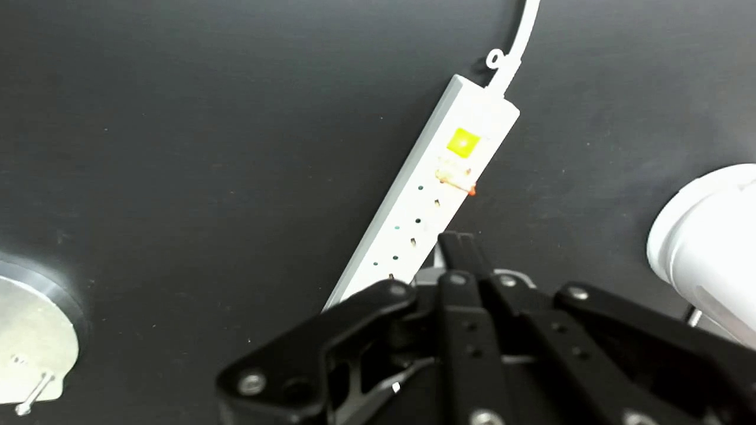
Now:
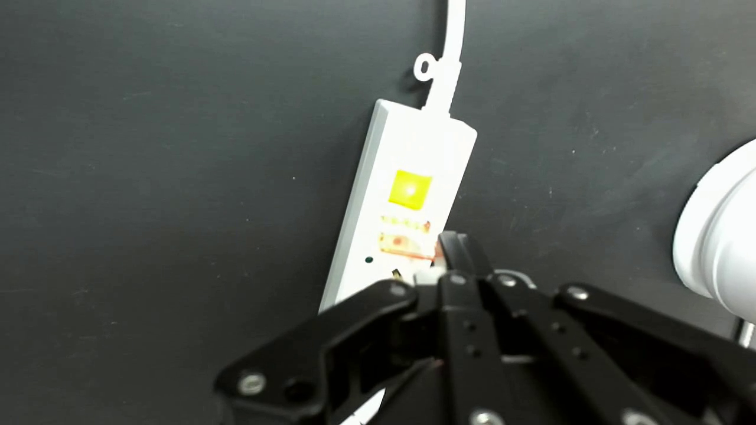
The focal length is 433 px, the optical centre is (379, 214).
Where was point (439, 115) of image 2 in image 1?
[496, 95]
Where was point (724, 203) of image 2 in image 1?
[693, 208]
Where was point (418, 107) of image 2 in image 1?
[482, 86]
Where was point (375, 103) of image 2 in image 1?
[453, 77]
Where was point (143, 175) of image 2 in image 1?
[280, 93]
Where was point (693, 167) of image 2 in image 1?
[678, 177]
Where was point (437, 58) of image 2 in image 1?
[505, 53]
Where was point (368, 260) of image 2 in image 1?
[420, 187]
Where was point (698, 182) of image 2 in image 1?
[680, 189]
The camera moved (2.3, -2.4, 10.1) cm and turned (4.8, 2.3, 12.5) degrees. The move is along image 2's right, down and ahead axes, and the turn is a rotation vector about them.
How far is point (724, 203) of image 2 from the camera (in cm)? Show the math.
In image 1: (693, 208)
Lens distortion: small
Corrected for the turn = (693, 208) rotated by (-4.8, -2.3, -12.5) degrees = (662, 180)
Parallax in x = 662 - 724 = -62 px
Pixels from centre = 662 - 379 = 283 px
Depth = (focal length * move right - pixels from centre * move ahead) / parallax = (433 * 2.3 - 283 * 10.1) / (-62) = (995.9 - 2858.3) / (-62) = -1862.4 / (-62) = 30.0 cm
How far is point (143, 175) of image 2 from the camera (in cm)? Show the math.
In image 1: (280, 93)
Lens distortion: small
Corrected for the turn = (280, 93) rotated by (-4.8, -2.3, -12.5) degrees = (244, 156)
Parallax in x = 244 - 143 = 101 px
Pixels from centre = 244 - 379 = -135 px
Depth = (focal length * move right - pixels from centre * move ahead) / parallax = (433 * 2.3 - (-135) * 10.1) / 101 = (995.9 - (-1363.5)) / 101 = 2359.4 / 101 = 23.4 cm
